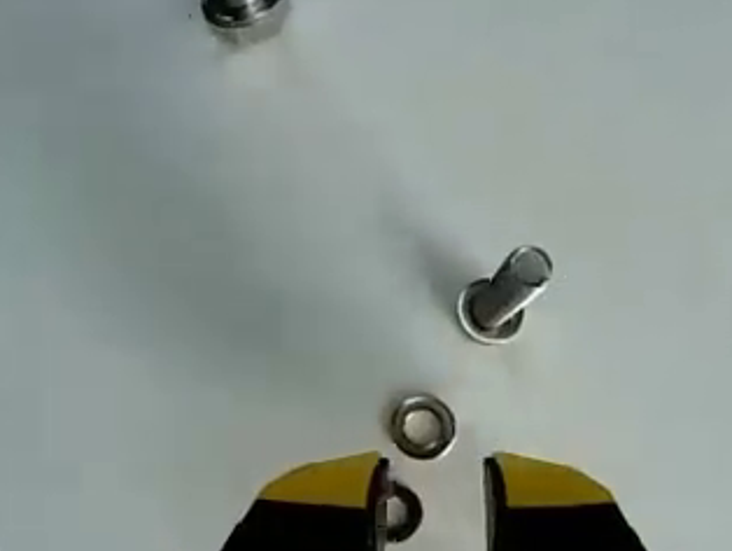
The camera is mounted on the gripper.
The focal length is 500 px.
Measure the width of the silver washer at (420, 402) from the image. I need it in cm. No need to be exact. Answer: I'd put it at 2 cm.
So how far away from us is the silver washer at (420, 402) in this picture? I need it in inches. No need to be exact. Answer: About 5 in from the camera.
